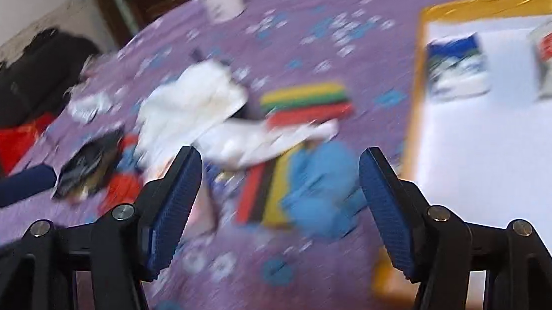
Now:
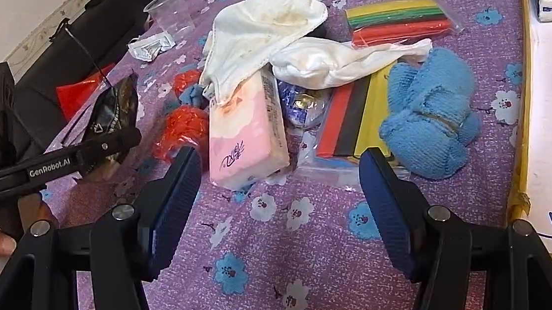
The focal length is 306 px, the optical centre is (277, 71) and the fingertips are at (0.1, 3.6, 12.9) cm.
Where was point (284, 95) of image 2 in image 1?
[208, 170]
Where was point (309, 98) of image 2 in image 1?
[228, 173]
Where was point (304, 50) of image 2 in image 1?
[223, 135]
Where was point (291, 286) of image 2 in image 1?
out of view
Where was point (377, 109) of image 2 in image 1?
[280, 187]
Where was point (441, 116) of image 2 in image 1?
[328, 194]
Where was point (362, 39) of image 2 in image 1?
[274, 121]
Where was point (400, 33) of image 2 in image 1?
[308, 115]
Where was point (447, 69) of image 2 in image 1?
[333, 158]
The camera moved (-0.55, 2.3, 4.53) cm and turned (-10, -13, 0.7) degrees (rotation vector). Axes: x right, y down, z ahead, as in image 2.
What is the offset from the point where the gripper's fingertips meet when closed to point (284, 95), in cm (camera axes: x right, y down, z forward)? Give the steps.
Same point in image 1: (208, 170)
Lens distortion: too large to triangulate
Depth ≈ 22.6 cm
Right of the camera = (x − centre x) × depth ÷ focal length = (284 − 277) × 22.6 ÷ 306 = 0.5 cm
Down from the camera = (y − centre y) × depth ÷ focal length = (95 − 71) × 22.6 ÷ 306 = 1.8 cm
Offset = (right, down, depth) − fingertips = (0.5, 1.8, 22.6) − (0.1, 3.6, 12.9) = (0.4, -1.8, 9.7) cm
Between the fingers? no
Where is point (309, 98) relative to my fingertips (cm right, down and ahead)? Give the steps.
Same point in image 1: (228, 173)
Lens distortion: too large to triangulate
Depth ≈ 21.1 cm
Right of the camera = (x − centre x) × depth ÷ focal length = (309 − 277) × 21.1 ÷ 306 = 2.2 cm
Down from the camera = (y − centre y) × depth ÷ focal length = (98 − 71) × 21.1 ÷ 306 = 1.9 cm
Offset = (right, down, depth) − fingertips = (2.2, 1.9, 21.1) − (0.1, 3.6, 12.9) = (2.1, -1.7, 8.2) cm
Between the fingers? no
